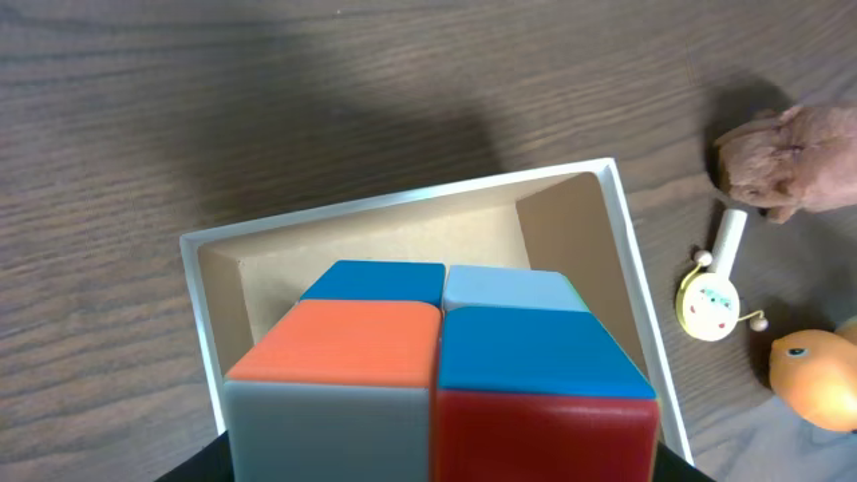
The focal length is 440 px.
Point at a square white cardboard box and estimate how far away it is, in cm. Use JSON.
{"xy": [537, 218], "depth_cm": 26.9}
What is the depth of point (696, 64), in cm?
35.5
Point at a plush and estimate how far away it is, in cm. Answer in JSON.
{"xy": [790, 153], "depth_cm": 29.0}
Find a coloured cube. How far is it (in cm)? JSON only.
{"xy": [480, 285], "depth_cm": 8.6}
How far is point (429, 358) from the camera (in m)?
0.061
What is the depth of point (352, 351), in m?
0.062
